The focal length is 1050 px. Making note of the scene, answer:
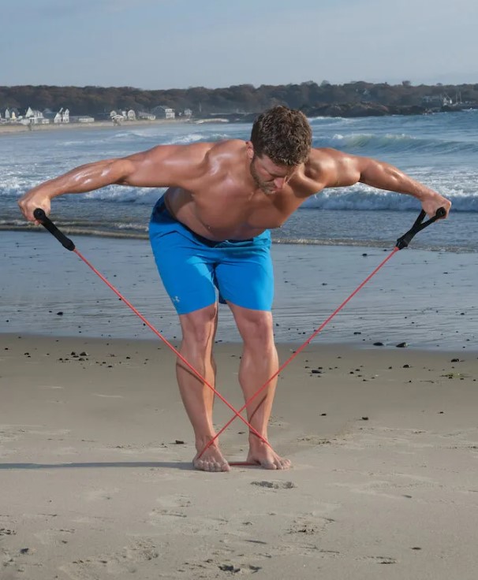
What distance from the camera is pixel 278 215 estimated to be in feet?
14.9

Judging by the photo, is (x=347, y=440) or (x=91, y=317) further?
(x=91, y=317)

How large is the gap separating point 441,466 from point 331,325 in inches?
162

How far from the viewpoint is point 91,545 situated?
3.39 metres

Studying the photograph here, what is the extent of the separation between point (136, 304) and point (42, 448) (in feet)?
15.4

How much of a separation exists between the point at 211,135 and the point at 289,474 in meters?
46.0

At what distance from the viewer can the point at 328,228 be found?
52.2 feet

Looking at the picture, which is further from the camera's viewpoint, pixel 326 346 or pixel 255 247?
pixel 326 346

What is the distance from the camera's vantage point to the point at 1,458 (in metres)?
4.77

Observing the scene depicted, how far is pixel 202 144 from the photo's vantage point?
453 cm

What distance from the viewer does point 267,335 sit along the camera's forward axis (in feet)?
15.7

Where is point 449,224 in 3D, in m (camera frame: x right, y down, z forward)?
(3.06, -0.96, 15.32)

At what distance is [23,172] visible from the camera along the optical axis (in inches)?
1266

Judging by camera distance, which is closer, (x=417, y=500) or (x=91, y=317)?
(x=417, y=500)

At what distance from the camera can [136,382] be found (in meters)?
6.73

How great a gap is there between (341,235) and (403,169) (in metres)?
11.7

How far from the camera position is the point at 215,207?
446 cm

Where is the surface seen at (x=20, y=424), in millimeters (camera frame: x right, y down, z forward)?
(-1143, 705, 5523)

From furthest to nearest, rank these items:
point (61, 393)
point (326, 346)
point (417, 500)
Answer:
point (326, 346), point (61, 393), point (417, 500)

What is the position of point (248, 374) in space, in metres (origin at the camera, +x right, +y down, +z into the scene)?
(0.04, 0.39, 4.86)

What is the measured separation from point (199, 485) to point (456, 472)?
107 cm

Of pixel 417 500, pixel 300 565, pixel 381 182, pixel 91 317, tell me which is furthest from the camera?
pixel 91 317

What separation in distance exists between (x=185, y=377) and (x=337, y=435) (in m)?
0.99
